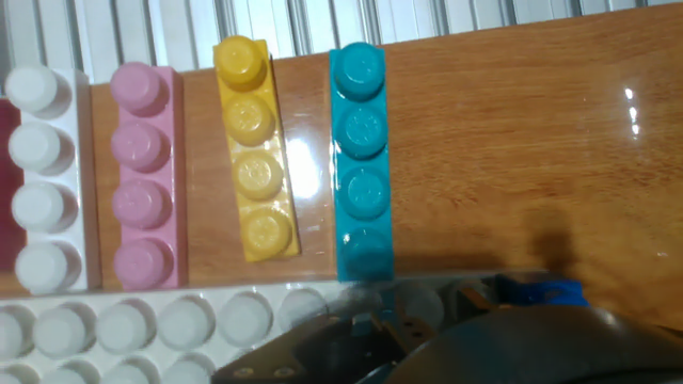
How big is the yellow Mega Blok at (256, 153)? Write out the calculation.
True size: about 12.2 cm
Opposite edges: (238, 36), (273, 257)
Size in pixels = sqrt((273 - 238)^2 + (257 - 36)^2) = 224 px
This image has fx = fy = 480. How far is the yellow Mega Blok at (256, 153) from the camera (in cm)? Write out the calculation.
Distance from the camera = focal length * true size / size in pixels = 480 * 12.2 / 224 = 26.1 cm
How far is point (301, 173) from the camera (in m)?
0.300
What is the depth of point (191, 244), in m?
0.296
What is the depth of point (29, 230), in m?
0.257
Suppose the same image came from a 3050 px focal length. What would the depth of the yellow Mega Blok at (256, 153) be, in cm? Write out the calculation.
Distance from the camera = focal length * true size / size in pixels = 3050 * 12.2 / 224 = 166.1 cm
